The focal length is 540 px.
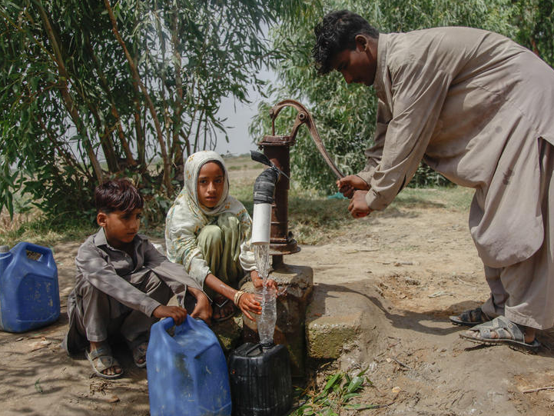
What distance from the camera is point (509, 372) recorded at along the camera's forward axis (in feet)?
7.18

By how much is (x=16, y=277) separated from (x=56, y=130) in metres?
3.16

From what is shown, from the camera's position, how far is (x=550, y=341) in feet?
8.22

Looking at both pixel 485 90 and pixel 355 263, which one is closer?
pixel 485 90

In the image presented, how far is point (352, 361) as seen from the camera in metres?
2.63

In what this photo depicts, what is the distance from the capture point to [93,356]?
2742 mm

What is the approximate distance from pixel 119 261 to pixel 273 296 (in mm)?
777

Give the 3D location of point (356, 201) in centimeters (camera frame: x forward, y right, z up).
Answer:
(253, 37, 3)

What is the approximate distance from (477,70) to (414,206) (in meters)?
4.91

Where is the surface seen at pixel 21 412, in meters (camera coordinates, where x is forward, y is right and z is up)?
(2.40, -1.10, -0.88)

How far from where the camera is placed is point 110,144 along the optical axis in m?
5.96

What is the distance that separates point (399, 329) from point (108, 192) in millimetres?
1603

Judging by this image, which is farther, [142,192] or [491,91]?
[142,192]

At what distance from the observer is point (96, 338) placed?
2690mm

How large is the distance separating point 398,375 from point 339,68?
1.43 meters

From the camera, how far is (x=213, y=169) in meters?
2.87

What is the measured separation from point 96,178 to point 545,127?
4975 millimetres

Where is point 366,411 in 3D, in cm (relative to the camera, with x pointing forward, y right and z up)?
(228, 38, -86)

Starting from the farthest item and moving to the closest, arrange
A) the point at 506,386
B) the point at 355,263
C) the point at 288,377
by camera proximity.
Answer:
the point at 355,263 > the point at 288,377 > the point at 506,386

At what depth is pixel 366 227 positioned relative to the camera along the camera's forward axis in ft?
19.2

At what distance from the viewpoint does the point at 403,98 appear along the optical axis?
2.30 m

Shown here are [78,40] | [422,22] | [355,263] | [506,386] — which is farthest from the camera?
[422,22]

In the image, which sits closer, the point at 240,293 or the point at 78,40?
the point at 240,293
